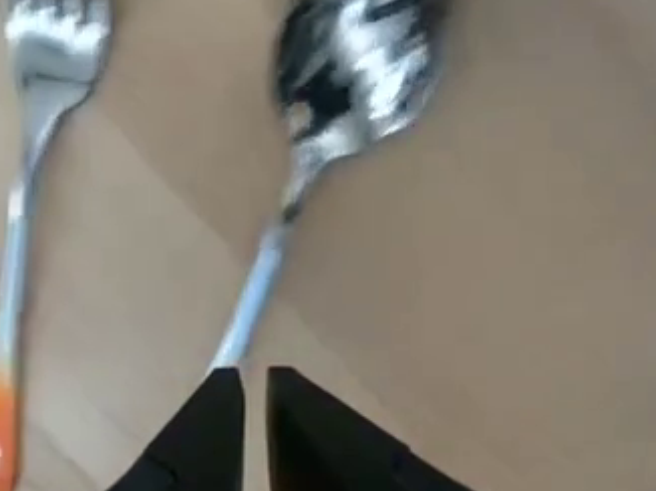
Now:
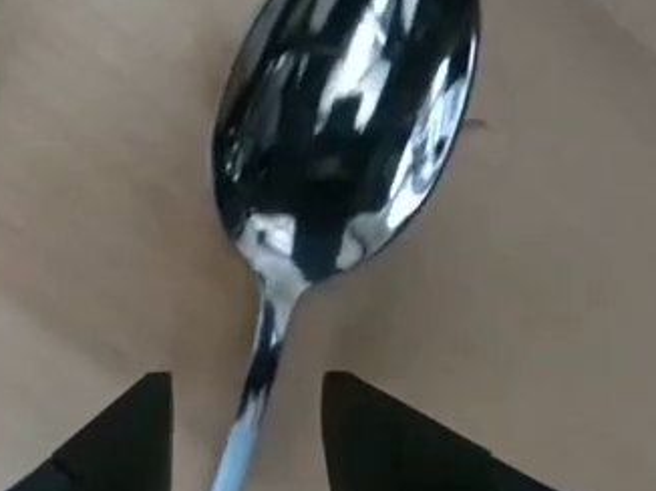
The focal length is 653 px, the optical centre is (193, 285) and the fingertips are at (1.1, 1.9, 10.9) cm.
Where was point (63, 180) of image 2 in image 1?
[177, 63]
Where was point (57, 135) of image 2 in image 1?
[177, 32]
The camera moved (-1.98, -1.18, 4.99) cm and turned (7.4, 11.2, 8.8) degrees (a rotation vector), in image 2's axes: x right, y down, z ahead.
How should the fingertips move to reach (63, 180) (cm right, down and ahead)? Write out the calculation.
Same point in image 1: (177, 63)
Lens distortion: small
With the camera's turn undone = (177, 63) rotated by (-7.4, -11.2, -8.8) degrees = (23, 163)
Parallax in x = 23 - 63 = -40 px
Pixels from centre = 23 - 193 = -170 px
Depth = (focal length * move right - pixels from centre * move ahead) / parallax = (653 * (-1.98) - (-170) * 4.99) / (-40) = (-1292.94 - (-848.3)) / (-40) = -444.64 / (-40) = 11.1 cm
Right of the camera = (x - centre x) * depth / focal length = (63 - 193) * 11.1 / 653 = -2.2 cm
Down from the camera = (y - centre y) * depth / focal length = (180 - 285) * 11.1 / 653 = -1.8 cm
Offset = (right, down, depth) - fingertips = (-2.2, -1.8, 11.1) - (1.1, 1.9, 10.9) = (-3.3, -3.7, 0.2) cm
Between the fingers? no
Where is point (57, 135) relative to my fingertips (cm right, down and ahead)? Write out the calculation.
Same point in image 1: (177, 32)
Lens distortion: small
With the camera's turn undone = (177, 32) rotated by (-7.4, -11.2, -8.8) degrees = (18, 134)
Parallax in x = 18 - 57 = -39 px
Pixels from centre = 18 - 193 = -175 px
Depth = (focal length * move right - pixels from centre * move ahead) / parallax = (653 * (-1.98) - (-175) * 4.99) / (-39) = (-1292.94 - (-873.25)) / (-39) = -419.69 / (-39) = 10.8 cm
Right of the camera = (x - centre x) * depth / focal length = (57 - 193) * 10.8 / 653 = -2.2 cm
Down from the camera = (y - centre y) * depth / focal length = (135 - 285) * 10.8 / 653 = -2.5 cm
Offset = (right, down, depth) - fingertips = (-2.2, -2.5, 10.8) - (1.1, 1.9, 10.9) = (-3.3, -4.4, -0.1) cm
Between the fingers? no
